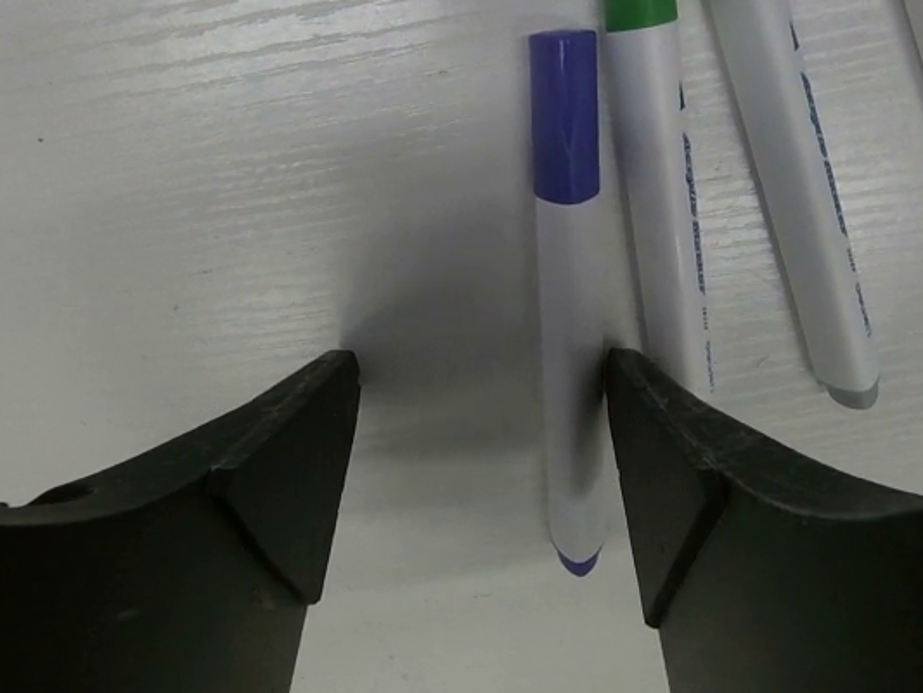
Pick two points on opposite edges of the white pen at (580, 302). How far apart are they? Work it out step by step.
Actual size ~ 1.3 cm
Endpoints: (541, 304), (604, 302)
Size in the image = sqrt((604 - 541)**2 + (304 - 302)**2) = 63 px
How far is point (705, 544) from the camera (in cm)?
8.0
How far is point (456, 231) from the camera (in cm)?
13.8
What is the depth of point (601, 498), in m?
0.162
